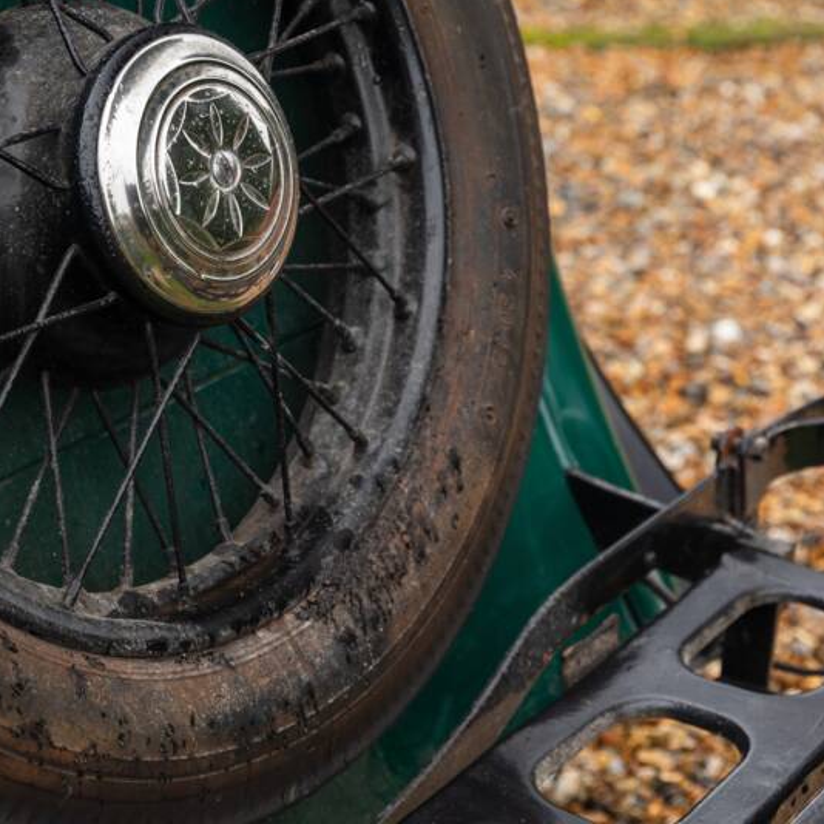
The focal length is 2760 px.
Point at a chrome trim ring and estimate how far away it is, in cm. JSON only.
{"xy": [193, 175], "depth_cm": 138.4}
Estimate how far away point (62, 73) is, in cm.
143.4
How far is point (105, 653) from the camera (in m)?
1.404
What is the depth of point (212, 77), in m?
1.412
